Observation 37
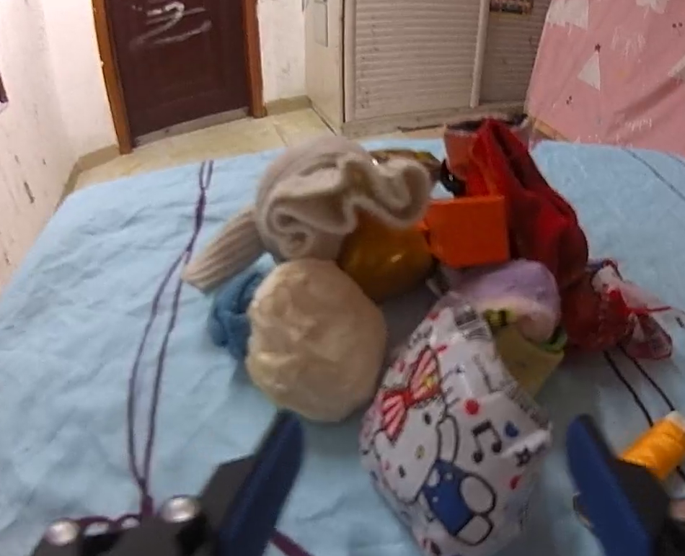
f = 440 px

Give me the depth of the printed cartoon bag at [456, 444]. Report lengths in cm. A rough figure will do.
10 centimeters
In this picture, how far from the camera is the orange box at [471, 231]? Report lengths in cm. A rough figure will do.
15 centimeters
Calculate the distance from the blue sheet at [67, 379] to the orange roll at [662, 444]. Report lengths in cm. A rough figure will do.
25 centimeters
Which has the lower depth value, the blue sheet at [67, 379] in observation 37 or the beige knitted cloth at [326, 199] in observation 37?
The beige knitted cloth
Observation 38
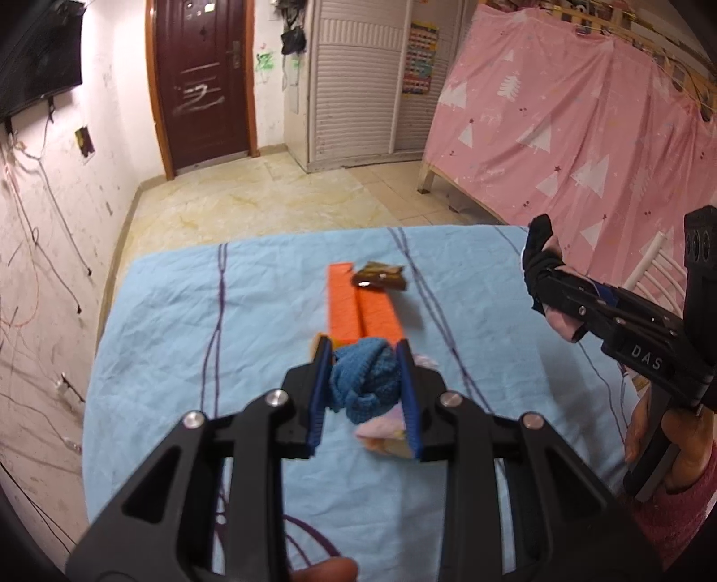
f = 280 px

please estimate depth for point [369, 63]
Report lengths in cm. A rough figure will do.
155 centimeters
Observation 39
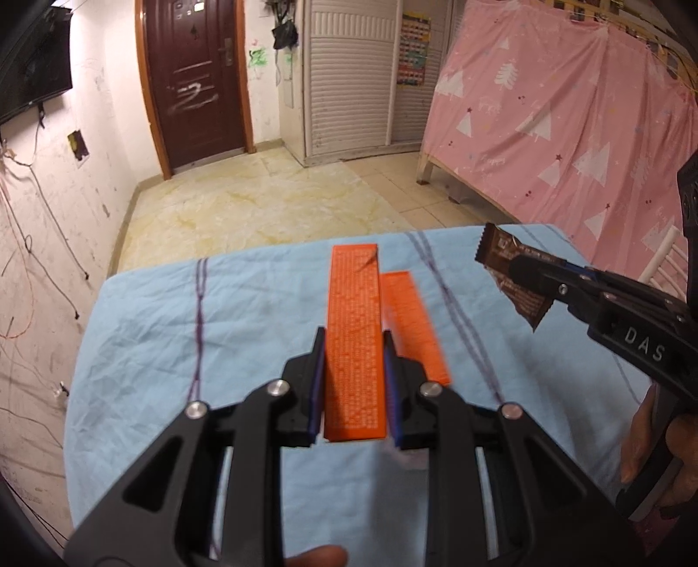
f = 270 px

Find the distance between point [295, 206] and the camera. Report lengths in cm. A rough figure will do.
160 centimeters
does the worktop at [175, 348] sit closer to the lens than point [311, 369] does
No
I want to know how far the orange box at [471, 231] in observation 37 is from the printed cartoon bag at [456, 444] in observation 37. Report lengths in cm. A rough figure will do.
8 centimeters
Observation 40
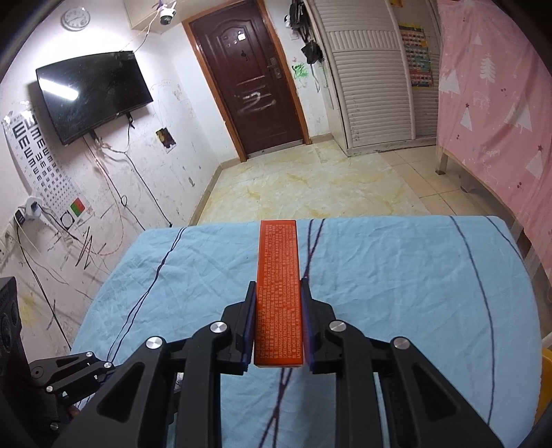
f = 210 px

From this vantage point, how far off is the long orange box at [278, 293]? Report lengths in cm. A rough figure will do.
11 centimeters
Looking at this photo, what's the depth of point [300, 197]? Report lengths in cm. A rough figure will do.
162 centimeters
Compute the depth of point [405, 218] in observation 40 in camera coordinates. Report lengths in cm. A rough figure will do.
20 centimeters
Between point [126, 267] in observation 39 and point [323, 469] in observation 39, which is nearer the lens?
Point [323, 469] in observation 39
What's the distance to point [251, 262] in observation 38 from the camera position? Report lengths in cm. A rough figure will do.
28 centimeters
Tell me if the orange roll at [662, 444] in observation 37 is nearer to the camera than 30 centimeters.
Yes
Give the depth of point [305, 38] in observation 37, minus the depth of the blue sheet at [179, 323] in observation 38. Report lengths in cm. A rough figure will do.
208 centimeters
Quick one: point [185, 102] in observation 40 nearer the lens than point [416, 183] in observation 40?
No
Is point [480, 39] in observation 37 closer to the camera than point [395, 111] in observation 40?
No
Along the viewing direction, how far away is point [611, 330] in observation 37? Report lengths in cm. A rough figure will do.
15 centimeters
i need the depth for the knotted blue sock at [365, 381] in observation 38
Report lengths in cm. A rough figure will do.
9 centimeters
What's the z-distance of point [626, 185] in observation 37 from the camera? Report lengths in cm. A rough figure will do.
29 centimeters
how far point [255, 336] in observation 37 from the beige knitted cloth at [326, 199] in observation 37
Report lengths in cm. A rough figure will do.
5 centimeters
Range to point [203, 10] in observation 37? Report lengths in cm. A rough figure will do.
205 centimeters
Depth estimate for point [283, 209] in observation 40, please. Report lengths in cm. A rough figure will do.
159 centimeters
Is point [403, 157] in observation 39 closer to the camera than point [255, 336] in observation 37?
No
